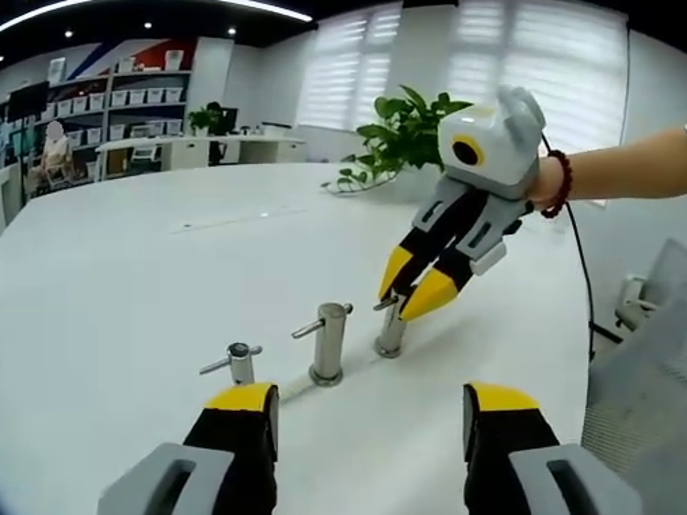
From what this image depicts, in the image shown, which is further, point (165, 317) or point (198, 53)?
point (198, 53)

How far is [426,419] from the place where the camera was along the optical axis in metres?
0.18

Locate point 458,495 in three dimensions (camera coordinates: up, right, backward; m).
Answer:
(-0.149, 0.068, -0.122)

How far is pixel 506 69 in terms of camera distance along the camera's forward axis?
1782 millimetres

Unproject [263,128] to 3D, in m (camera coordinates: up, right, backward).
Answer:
(1.765, -1.121, -3.545)

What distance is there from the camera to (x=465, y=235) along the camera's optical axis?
0.23 m

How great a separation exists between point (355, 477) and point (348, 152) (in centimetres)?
347.6

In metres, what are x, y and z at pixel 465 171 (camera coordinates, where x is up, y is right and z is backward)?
(0.070, 0.097, -0.209)

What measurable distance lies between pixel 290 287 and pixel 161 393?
188mm

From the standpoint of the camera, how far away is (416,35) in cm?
231.2

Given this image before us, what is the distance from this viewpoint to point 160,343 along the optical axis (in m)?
0.21

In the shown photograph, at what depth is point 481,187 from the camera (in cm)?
21.1

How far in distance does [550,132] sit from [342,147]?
2401 mm

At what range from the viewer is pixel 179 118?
3.93m

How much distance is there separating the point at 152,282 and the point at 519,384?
0.41 m

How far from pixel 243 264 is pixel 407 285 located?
220mm

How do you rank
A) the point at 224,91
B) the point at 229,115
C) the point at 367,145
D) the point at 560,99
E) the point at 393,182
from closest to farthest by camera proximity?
the point at 367,145 → the point at 393,182 → the point at 560,99 → the point at 229,115 → the point at 224,91

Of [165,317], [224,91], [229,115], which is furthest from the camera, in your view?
[224,91]

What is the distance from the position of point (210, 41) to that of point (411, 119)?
5205mm

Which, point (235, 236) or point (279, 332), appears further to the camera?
point (235, 236)

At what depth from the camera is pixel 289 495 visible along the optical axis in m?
0.12

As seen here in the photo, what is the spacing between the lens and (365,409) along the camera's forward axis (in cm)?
18.7

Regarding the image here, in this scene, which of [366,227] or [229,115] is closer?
[366,227]
